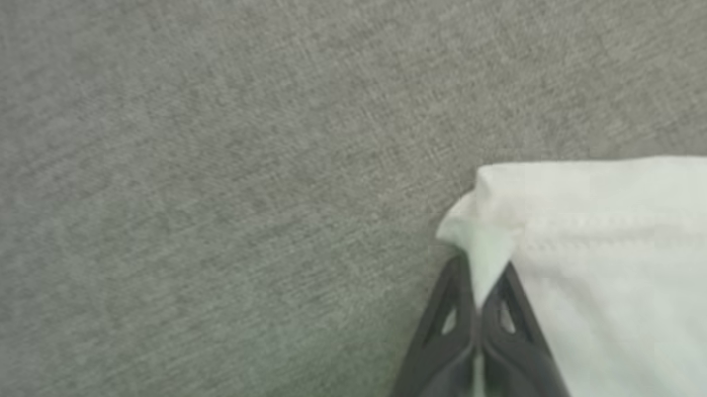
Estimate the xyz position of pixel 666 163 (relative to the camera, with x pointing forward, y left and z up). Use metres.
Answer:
(0.085, -0.059, 0.007)

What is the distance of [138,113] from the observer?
105mm

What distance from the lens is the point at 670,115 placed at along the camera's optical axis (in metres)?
0.087

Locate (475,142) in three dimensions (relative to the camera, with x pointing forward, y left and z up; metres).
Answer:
(0.093, -0.023, 0.011)

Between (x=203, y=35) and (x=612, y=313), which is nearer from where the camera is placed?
(x=612, y=313)

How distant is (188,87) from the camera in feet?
0.343

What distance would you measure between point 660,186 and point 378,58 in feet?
0.196

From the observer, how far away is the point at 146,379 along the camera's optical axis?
3.81 inches

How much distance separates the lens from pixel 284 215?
0.318 feet

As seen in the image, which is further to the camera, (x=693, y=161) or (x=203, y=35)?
(x=203, y=35)

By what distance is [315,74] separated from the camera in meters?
0.101

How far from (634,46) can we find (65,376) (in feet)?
0.411

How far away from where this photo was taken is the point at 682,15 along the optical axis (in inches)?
3.55

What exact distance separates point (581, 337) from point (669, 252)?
0.023 meters

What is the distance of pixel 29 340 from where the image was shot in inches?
3.99

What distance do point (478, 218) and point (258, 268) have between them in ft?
0.138

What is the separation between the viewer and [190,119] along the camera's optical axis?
0.339 feet

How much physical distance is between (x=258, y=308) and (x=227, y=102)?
0.131 feet

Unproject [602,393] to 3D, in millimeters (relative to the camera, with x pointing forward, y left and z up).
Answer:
(84, -47, -37)

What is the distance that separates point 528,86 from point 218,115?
0.196 feet
